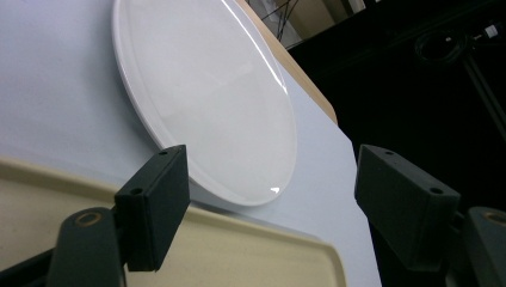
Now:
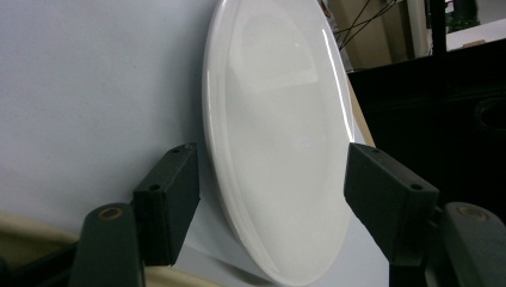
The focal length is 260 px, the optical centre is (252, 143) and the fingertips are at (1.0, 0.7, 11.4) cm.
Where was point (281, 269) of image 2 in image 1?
[246, 196]
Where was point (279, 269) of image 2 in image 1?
[245, 197]
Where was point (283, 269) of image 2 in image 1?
[248, 195]
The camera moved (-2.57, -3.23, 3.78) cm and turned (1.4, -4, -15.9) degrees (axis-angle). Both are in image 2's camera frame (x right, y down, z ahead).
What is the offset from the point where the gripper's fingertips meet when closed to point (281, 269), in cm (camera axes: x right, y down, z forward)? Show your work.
Same point in image 1: (246, 196)
Lens distortion: small
Without the rotation = (246, 196) rotated by (-1.4, 4, 15.9) degrees = (249, 201)
Shift in y = 201 − 269 = -68 px
Pixels from centre = 201 − 143 = 58 px
Depth = (focal length × move down − pixels from centre × move ahead) ÷ shift = (260 × (-3.23) − 58 × 3.78) ÷ (-68) = (-839.8 − 219.24) ÷ (-68) = -1059.04 ÷ (-68) = 15.6 cm
Right of the camera = (x − centre x) × depth ÷ focal length = (281 − 252) × 15.6 ÷ 260 = 1.7 cm
Down from the camera = (y − centre y) × depth ÷ focal length = (269 − 143) × 15.6 ÷ 260 = 7.6 cm
From the fingertips = (right, down, depth) − fingertips = (1.7, 7.6, 15.6) − (1.0, 0.7, 11.4) = (0.7, 6.9, 4.2) cm
Would the fingertips close on that exact spot? no
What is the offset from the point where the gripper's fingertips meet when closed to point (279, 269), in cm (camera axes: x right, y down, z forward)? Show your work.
Same point in image 1: (245, 197)
Lens distortion: small
Without the rotation = (245, 197) rotated by (-1.4, 4, 15.9) degrees = (247, 202)
Shift in y = 202 − 269 = -67 px
Pixels from centre = 202 − 143 = 59 px
Depth = (focal length × move down − pixels from centre × move ahead) ÷ shift = (260 × (-3.23) − 59 × 3.78) ÷ (-67) = (-839.8 − 223.02) ÷ (-67) = -1062.82 ÷ (-67) = 15.9 cm
Right of the camera = (x − centre x) × depth ÷ focal length = (279 − 252) × 15.9 ÷ 260 = 1.7 cm
Down from the camera = (y − centre y) × depth ÷ focal length = (269 − 143) × 15.9 ÷ 260 = 7.7 cm
From the fingertips = (right, down, depth) − fingertips = (1.7, 7.7, 15.9) − (1.0, 0.7, 11.4) = (0.7, 7.0, 4.5) cm
Would the fingertips close on that exact spot? no
